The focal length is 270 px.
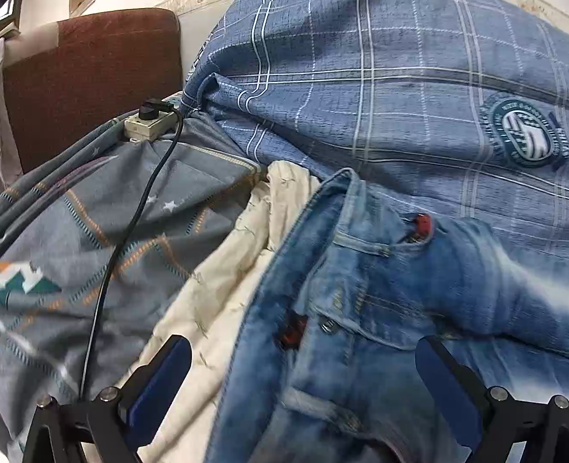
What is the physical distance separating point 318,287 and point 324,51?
13.30 inches

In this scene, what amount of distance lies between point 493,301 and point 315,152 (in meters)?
0.26

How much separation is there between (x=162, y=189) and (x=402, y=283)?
0.25 metres

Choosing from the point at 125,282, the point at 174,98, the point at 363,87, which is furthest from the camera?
the point at 174,98

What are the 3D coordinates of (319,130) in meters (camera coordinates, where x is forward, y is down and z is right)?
(0.296, -0.121, 0.040)

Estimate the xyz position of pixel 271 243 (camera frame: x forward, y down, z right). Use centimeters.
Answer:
(27.5, 1.3, -1.4)

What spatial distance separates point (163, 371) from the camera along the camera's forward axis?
3.08 inches

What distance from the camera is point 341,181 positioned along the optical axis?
0.947 feet

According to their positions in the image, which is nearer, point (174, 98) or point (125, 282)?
point (125, 282)

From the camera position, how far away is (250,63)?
344mm

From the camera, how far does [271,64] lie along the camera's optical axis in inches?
13.64

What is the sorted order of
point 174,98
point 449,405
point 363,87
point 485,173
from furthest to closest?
1. point 174,98
2. point 363,87
3. point 485,173
4. point 449,405

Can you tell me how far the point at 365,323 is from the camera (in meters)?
0.18

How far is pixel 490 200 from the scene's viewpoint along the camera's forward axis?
26.7 centimetres

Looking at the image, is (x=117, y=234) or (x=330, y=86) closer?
(x=117, y=234)

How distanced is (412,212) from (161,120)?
1.209 feet

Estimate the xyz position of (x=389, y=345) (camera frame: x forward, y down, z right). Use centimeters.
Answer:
(17.6, 8.5, 8.0)

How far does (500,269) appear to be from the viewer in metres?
0.17

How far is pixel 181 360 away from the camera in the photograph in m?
0.09

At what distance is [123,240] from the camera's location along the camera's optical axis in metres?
0.20

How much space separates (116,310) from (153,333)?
0.119 ft

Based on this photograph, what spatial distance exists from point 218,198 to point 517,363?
0.35 m

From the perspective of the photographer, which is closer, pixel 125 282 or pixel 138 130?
pixel 125 282
